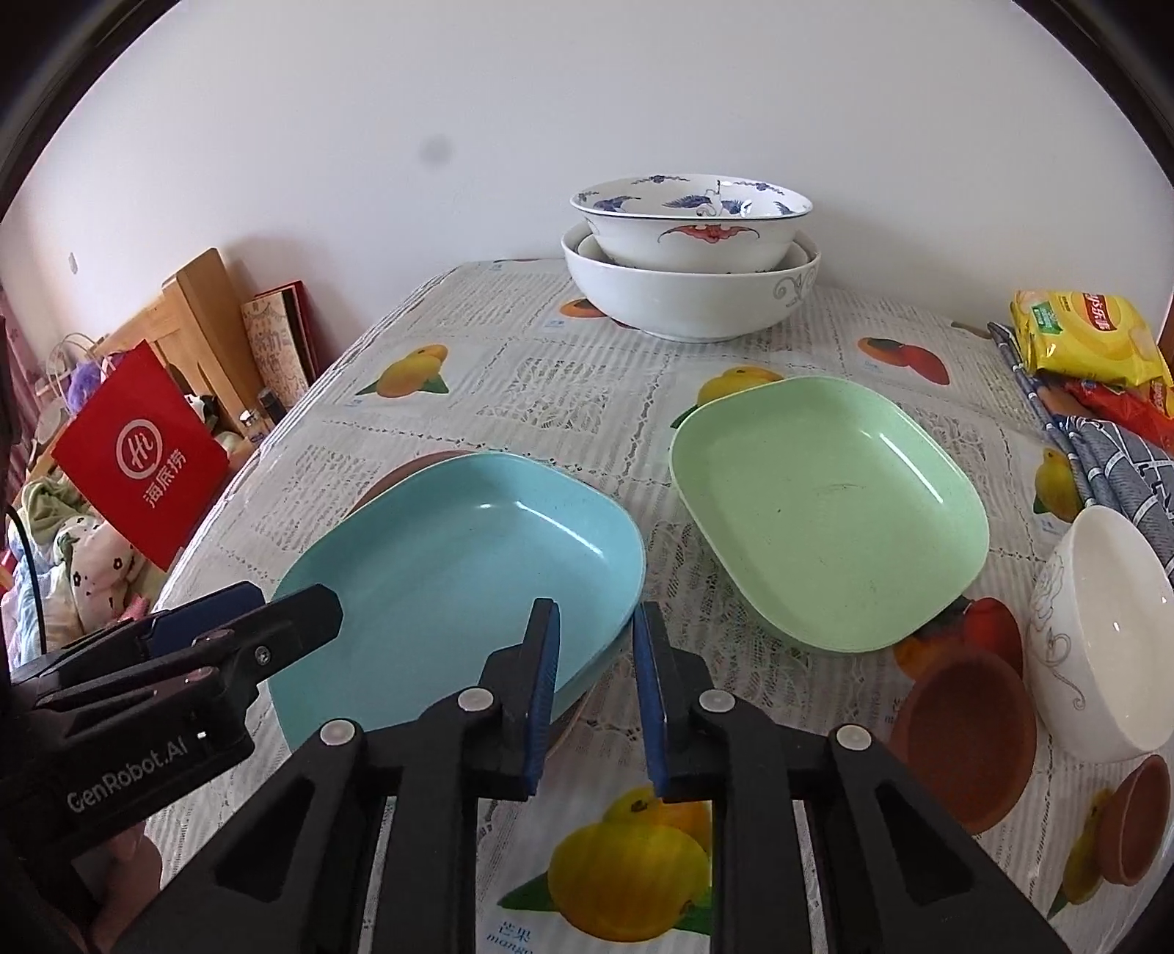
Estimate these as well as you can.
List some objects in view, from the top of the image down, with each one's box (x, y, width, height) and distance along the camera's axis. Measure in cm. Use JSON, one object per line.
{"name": "white bowl", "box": [572, 174, 240, 100], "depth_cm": 22.2}
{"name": "white bowl", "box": [562, 223, 258, 120], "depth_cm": 25.9}
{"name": "green plate", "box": [671, 377, 317, 275], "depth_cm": 19.7}

